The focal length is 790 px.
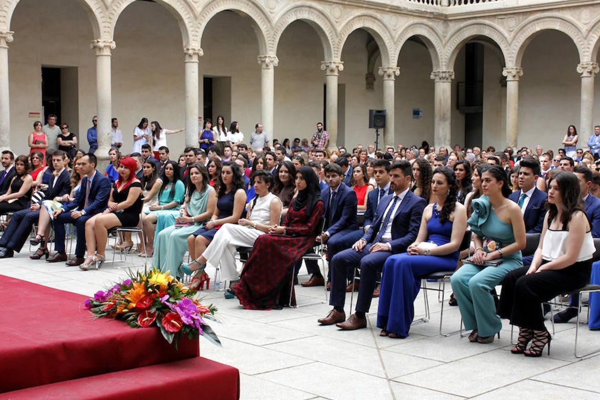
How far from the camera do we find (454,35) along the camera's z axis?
23787mm

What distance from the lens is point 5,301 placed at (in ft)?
17.1

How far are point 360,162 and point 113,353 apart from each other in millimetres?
11046

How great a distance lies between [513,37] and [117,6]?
11.5 meters

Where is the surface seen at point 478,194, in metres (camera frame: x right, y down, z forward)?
(1.88, -0.06, 8.29)

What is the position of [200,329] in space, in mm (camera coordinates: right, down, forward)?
(-583, 758, 4603)

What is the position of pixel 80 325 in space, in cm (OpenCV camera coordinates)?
(-127, 73, 456)

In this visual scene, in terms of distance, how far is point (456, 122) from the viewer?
97.3 ft

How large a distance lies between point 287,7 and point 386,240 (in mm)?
14156

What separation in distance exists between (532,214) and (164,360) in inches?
156

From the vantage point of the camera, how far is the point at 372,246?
6.92 m

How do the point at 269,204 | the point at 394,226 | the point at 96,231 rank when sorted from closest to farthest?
the point at 394,226 < the point at 269,204 < the point at 96,231

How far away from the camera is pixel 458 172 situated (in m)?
8.75

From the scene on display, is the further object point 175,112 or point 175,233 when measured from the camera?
point 175,112

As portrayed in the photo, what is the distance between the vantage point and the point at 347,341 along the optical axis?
6.29 meters

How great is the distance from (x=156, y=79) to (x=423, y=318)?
16.0m

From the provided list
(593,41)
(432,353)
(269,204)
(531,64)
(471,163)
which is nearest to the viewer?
(432,353)

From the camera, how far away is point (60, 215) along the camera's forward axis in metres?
10.3

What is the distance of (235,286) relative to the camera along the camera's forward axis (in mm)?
7716

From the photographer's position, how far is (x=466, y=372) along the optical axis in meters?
5.40

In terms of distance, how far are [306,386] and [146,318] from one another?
117 centimetres

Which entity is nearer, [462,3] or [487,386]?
[487,386]
